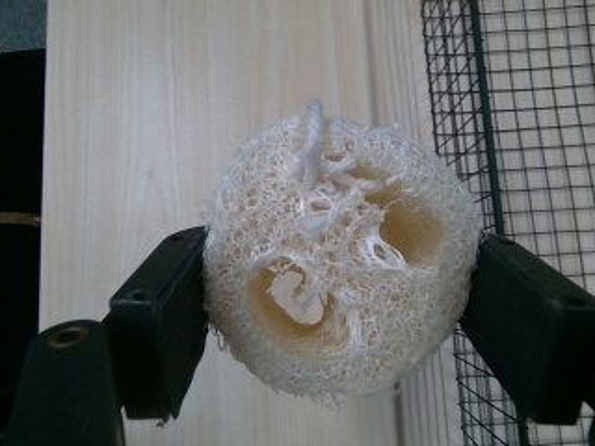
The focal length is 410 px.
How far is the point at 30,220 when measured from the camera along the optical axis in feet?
1.173

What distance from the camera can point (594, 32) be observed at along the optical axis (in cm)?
25.8

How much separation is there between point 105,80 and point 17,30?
94.1 cm

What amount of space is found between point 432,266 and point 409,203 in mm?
12

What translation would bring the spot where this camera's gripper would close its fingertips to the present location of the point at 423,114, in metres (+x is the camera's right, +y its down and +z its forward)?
(0.071, -0.075, 0.141)

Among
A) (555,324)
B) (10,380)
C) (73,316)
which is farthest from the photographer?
(10,380)

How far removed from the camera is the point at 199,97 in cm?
25.9

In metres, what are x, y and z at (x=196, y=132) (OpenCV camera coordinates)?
(-0.064, -0.057, 0.255)

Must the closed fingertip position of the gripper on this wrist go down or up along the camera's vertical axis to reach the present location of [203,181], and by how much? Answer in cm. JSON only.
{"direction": "up", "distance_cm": 3.2}

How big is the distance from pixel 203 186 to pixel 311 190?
192 mm

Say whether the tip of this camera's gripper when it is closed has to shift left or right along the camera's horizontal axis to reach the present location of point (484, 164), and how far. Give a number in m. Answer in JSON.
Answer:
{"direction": "right", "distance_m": 0.106}

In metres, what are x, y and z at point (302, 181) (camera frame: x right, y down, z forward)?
(0.001, -0.007, 0.068)

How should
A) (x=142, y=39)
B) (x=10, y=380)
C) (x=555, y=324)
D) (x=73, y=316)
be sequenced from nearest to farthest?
1. (x=555, y=324)
2. (x=73, y=316)
3. (x=142, y=39)
4. (x=10, y=380)

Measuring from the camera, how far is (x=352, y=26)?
0.263 meters

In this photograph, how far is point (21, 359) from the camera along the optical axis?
1.082 ft

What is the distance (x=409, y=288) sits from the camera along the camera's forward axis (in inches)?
2.79

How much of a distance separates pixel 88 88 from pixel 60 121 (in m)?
0.028

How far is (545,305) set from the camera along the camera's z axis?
2.56 inches

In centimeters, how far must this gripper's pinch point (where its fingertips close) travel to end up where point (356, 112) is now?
16.4

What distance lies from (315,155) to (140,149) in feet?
0.713

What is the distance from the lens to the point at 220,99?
10.16 inches

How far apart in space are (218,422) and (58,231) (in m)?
0.152

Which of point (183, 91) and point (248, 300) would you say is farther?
point (183, 91)

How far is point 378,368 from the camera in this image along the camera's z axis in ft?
0.234

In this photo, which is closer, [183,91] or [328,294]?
[328,294]

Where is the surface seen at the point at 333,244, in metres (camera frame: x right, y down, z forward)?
(0.006, 0.004, 0.070)
